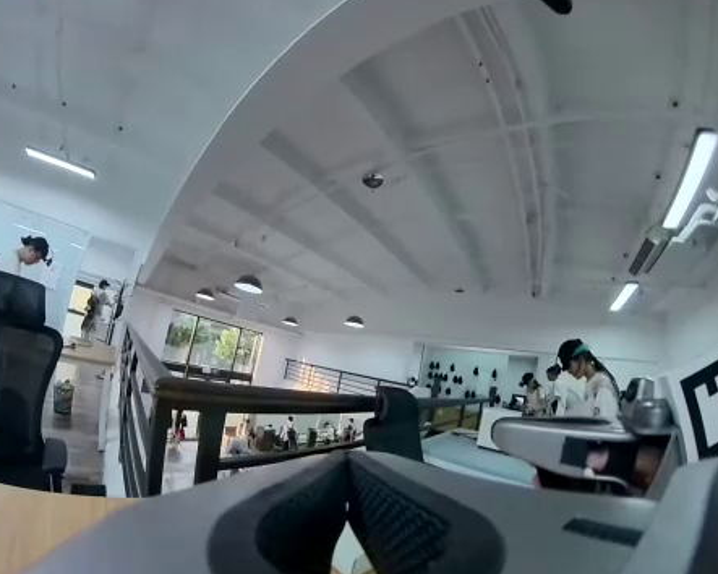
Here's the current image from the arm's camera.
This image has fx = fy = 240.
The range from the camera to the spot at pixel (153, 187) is 3.7 m.
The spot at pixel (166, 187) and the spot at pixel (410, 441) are 5.4 m apart.
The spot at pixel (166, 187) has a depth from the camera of 3.7 m.
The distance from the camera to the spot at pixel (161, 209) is 3.9 m.
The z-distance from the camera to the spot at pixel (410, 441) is 1.0 m.
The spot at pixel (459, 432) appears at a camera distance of 1.7 m.
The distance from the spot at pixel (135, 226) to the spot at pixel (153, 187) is 0.8 m.
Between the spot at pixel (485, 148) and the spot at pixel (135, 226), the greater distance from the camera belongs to the spot at pixel (135, 226).
